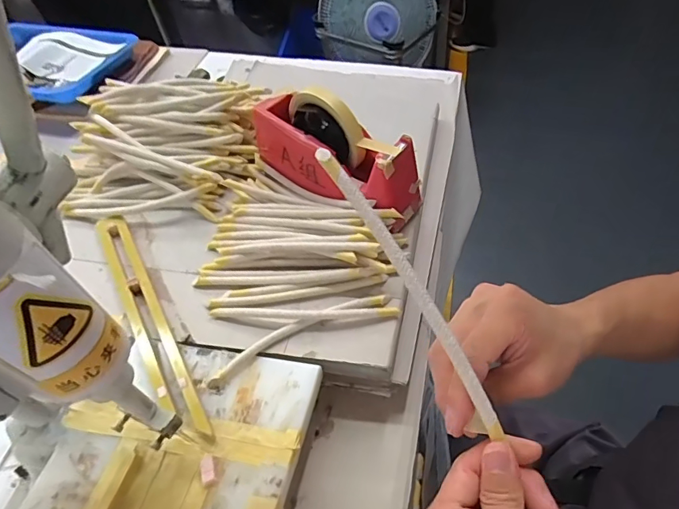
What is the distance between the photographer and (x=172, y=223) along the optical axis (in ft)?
1.897

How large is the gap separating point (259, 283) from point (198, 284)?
6.4cm

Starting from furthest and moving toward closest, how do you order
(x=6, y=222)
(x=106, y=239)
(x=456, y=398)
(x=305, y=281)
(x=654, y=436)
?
(x=106, y=239) → (x=305, y=281) → (x=654, y=436) → (x=456, y=398) → (x=6, y=222)

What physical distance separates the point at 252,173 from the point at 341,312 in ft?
0.794

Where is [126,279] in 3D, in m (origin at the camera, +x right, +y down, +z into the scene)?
(-0.218, 0.029, 0.517)

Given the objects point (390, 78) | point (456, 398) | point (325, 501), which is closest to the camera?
point (456, 398)

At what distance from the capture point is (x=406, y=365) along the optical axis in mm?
447

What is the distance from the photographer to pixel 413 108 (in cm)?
79.6

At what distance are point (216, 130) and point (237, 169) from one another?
0.165ft

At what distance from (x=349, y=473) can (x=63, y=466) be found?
0.774 ft

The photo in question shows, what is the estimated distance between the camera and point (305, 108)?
0.512 m

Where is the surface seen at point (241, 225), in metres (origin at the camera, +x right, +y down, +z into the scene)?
(-0.104, -0.030, 0.531)

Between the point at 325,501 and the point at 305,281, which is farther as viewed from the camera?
the point at 305,281

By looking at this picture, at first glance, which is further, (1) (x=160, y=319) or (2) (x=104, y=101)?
(2) (x=104, y=101)

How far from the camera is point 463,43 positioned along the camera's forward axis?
213.4 cm

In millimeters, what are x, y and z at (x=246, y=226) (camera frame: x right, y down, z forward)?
(-98, -30, 528)

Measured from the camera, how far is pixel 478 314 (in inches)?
11.02

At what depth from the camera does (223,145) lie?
60.0 cm

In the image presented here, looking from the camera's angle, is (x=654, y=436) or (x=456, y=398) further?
(x=654, y=436)

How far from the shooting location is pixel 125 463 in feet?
1.289

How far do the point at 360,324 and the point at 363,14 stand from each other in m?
1.399

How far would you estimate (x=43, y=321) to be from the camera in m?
0.245

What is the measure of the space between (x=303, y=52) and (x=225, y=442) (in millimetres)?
1819
